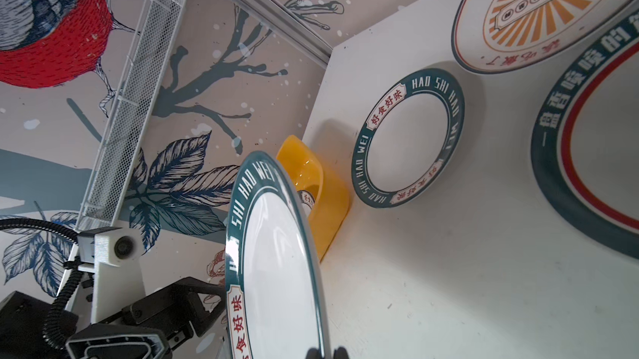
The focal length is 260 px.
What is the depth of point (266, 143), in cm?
68.6
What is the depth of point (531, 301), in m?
0.20
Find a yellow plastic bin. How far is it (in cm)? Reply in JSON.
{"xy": [301, 168], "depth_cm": 56.6}
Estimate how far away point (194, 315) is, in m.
0.30
